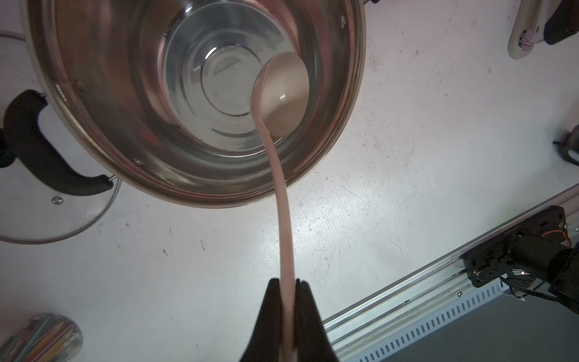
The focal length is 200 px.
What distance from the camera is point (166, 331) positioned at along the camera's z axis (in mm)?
333

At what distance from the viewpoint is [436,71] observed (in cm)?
31.1

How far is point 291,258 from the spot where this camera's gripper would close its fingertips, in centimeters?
1.5

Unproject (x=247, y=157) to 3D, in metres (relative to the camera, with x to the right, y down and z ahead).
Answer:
(-0.061, -0.028, 0.291)

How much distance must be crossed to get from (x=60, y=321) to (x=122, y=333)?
85 millimetres

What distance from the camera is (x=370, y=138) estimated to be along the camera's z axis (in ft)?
1.043

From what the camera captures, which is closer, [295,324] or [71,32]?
[295,324]

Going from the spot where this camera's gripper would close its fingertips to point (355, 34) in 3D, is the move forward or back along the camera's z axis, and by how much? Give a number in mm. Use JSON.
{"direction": "forward", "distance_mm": 90}

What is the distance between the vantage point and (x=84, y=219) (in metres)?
0.286

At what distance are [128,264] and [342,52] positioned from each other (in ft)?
1.300

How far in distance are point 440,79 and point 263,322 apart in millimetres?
392

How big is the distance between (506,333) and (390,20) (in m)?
0.598

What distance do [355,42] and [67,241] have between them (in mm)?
443

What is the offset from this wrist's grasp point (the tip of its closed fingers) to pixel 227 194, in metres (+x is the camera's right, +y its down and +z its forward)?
(-0.061, -0.035, 0.100)

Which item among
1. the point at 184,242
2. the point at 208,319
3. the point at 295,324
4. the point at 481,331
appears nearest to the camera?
the point at 295,324

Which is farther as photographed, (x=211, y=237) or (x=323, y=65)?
(x=211, y=237)

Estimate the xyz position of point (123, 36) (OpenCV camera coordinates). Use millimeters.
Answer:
(-169, -134, 204)

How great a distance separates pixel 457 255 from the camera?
37.3 cm

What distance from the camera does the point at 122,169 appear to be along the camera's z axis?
0.570ft

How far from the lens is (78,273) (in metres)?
0.300

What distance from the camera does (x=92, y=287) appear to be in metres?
0.306

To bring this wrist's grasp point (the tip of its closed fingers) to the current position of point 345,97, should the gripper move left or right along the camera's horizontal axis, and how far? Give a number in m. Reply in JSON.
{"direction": "right", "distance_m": 0.053}

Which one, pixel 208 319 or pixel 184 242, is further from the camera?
pixel 208 319

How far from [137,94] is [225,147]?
112mm

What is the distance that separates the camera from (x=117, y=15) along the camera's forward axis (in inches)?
7.64

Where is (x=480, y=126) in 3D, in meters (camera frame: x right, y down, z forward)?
(0.312, -0.080, 0.333)

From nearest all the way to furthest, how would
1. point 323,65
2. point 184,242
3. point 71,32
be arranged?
point 71,32
point 323,65
point 184,242
